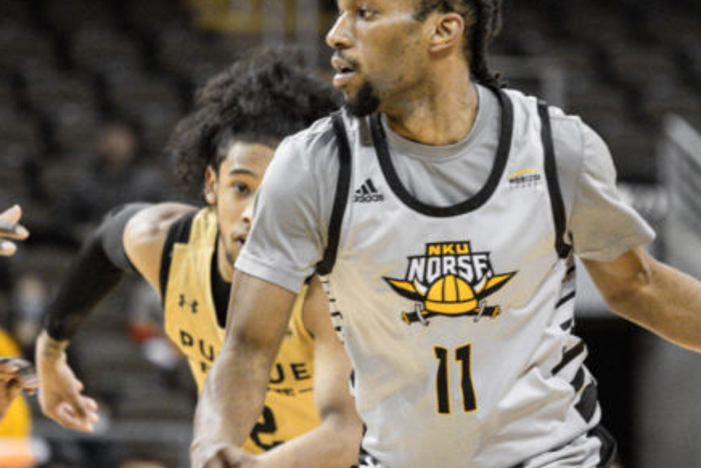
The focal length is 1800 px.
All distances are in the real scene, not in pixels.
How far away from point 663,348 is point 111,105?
440 centimetres

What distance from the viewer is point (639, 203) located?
12571 mm

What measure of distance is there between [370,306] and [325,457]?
0.42 m

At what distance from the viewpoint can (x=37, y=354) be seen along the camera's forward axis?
201 inches

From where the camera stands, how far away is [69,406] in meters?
5.02

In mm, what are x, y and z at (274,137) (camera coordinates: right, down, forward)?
(-202, -255, 4773)

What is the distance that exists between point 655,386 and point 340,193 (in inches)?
378

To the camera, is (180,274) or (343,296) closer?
(343,296)

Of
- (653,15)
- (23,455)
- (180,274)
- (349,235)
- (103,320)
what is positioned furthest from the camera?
(653,15)

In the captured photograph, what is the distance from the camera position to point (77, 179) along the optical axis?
11.9 metres

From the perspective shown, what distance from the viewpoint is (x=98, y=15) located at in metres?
14.4

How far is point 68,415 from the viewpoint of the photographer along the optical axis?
5021mm

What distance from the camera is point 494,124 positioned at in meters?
4.01

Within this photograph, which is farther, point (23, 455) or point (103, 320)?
point (103, 320)

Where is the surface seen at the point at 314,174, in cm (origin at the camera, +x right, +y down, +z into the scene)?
(-8, -13, 388)

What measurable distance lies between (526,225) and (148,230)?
137cm

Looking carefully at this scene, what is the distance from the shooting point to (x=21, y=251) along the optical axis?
11.8 meters

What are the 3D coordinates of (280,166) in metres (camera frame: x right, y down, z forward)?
(-0.15, -0.15, 3.90)

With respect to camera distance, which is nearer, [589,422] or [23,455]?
[589,422]

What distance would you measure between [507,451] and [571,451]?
17 cm

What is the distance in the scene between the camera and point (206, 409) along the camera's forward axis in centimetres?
375

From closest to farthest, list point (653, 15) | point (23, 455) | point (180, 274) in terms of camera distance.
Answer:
point (180, 274) < point (23, 455) < point (653, 15)

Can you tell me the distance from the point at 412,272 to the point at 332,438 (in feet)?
1.68
